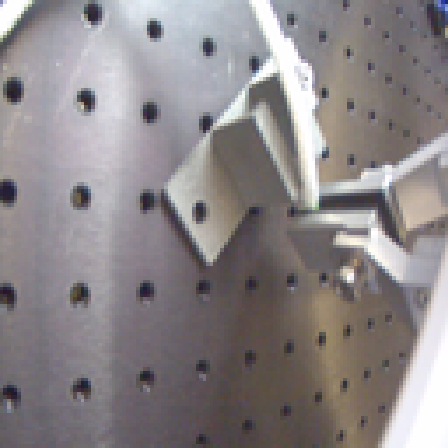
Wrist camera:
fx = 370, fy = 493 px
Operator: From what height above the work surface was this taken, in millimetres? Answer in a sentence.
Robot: It's 122 mm up.
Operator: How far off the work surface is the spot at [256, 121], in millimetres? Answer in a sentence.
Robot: It's 28 mm up.
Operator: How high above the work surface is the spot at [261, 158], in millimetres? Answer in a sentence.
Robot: It's 23 mm up.
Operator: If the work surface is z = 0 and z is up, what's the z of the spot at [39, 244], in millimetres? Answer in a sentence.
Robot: Its height is 0 mm.
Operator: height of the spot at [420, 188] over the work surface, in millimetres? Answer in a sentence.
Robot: Its height is 73 mm.
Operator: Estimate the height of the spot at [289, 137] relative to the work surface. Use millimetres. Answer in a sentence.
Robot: It's 18 mm up.
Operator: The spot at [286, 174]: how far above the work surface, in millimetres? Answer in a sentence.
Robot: It's 29 mm up.
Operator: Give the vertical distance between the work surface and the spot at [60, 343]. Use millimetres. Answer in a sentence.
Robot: It's 0 mm up.
